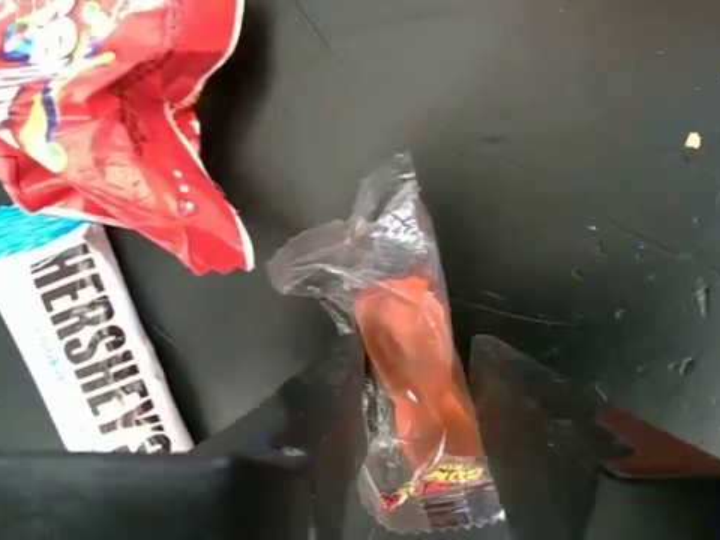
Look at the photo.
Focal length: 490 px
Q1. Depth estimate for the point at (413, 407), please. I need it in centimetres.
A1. about 9.6 cm

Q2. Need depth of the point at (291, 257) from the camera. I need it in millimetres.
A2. about 107 mm

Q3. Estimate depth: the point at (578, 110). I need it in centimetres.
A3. about 10.1 cm

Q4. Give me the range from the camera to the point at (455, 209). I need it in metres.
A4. about 0.107 m

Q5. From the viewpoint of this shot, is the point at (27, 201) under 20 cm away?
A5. yes

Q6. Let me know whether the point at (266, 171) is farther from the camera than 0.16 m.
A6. no

